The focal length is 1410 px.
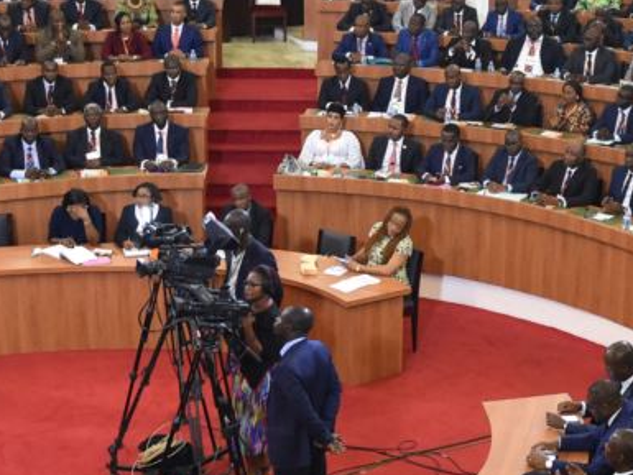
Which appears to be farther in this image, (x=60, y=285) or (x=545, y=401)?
(x=60, y=285)

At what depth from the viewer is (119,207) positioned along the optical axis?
45.2ft

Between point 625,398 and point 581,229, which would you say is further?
point 581,229

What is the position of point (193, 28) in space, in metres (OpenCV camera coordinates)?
(-1.44, -2.45, 16.99)

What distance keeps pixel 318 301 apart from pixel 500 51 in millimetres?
5940

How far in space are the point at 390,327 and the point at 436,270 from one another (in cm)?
228

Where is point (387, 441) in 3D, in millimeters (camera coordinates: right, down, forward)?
(540, 1556, 10719)

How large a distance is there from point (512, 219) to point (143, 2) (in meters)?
6.82

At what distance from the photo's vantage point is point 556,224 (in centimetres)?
1290

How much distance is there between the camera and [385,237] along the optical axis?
1224 cm

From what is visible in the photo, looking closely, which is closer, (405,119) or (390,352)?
(390,352)

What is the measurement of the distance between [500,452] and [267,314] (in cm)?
206

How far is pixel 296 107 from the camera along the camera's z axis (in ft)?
56.4

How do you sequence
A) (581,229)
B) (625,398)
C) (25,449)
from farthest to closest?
(581,229), (25,449), (625,398)

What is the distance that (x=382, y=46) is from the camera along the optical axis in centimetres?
1698

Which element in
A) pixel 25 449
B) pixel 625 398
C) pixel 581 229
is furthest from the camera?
pixel 581 229

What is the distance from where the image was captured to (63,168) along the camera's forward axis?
14179mm

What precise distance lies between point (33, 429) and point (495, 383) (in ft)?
12.4

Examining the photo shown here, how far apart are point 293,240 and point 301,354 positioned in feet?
19.8

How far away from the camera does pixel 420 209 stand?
549 inches

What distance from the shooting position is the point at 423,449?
34.7 ft

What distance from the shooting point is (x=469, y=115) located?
15.0 meters

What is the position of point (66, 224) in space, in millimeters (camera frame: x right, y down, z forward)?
(-2255, -112, 13065)
